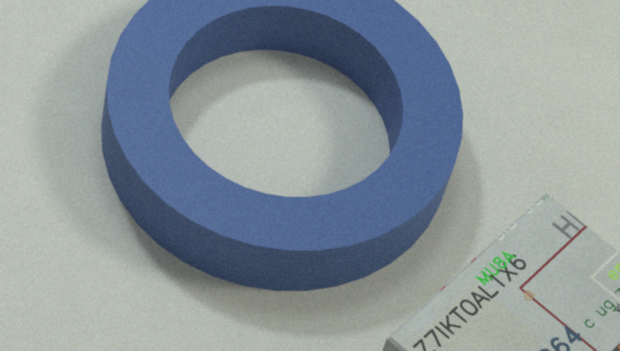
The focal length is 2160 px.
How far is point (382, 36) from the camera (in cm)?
71.1
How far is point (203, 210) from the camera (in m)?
0.662
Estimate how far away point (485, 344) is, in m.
0.541
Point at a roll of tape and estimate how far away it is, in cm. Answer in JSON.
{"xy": [256, 221], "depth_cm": 66.3}
